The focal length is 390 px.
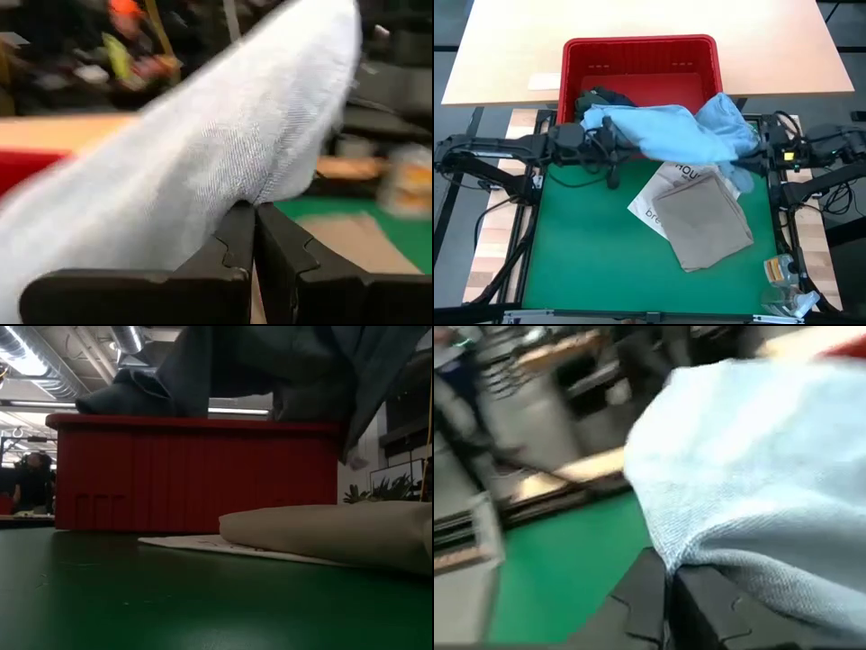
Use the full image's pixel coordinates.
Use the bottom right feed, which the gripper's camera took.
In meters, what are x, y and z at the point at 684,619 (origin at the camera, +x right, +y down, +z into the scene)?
(0.007, 0.027, 0.077)

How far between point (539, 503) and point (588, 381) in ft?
1.84

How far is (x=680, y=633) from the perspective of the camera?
3.24 inches

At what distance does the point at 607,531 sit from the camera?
767 mm

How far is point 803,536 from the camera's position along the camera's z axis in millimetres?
108

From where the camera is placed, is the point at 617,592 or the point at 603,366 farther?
the point at 603,366

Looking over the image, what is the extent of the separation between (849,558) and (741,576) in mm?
37

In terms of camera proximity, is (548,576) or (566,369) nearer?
(566,369)

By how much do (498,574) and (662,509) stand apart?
72.2 cm

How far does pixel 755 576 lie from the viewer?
0.326 ft

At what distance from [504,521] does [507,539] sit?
4.6 cm

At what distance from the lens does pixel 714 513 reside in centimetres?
10.8

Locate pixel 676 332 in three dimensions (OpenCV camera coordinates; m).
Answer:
(0.023, -0.137, 0.347)

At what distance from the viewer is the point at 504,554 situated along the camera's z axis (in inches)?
30.99

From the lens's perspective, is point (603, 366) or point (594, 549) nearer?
point (603, 366)

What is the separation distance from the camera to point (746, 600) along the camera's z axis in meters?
0.07

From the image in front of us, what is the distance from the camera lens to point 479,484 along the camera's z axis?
0.77 meters
